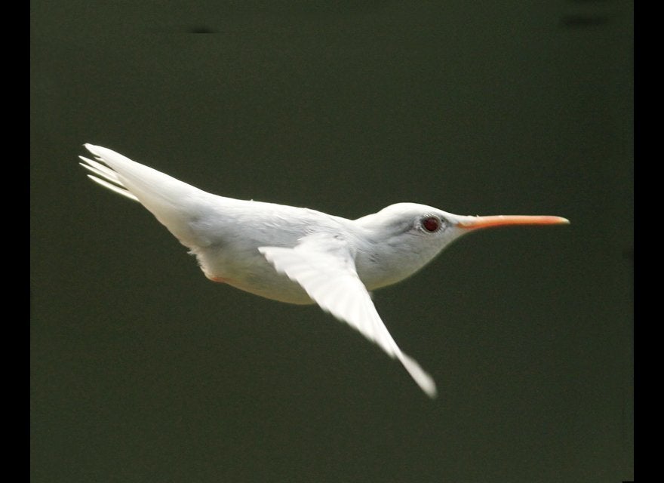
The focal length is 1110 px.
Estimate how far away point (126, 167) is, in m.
0.204
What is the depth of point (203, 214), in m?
0.203
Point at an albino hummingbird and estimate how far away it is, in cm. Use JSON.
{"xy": [299, 246], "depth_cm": 19.6}
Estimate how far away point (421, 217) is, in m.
0.208
